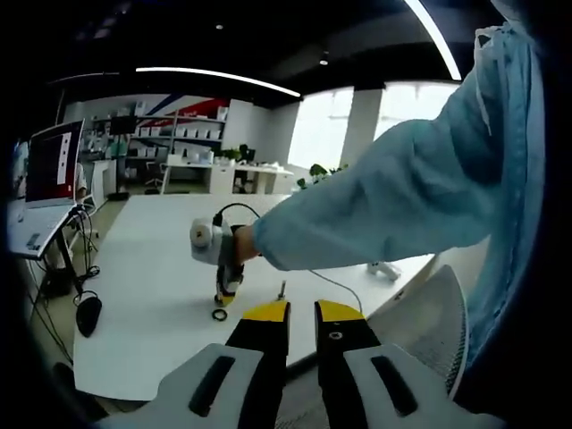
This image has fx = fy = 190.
Operator: So how far away from us is pixel (168, 242) in this picture? [metres] Round it.
Robot: 0.6 m
Operator: So how far away from us is pixel (219, 173) in this picture? [metres] Round it.
Robot: 2.8 m
Operator: So how far away from us is pixel (177, 179) in this picture? [metres] Round it.
Robot: 4.0 m
Operator: So how far away from us is pixel (162, 280) in this picture? [metres] Round it.
Robot: 0.4 m
Operator: So how far away from us is pixel (147, 140) in this picture? [metres] Round it.
Robot: 3.3 m
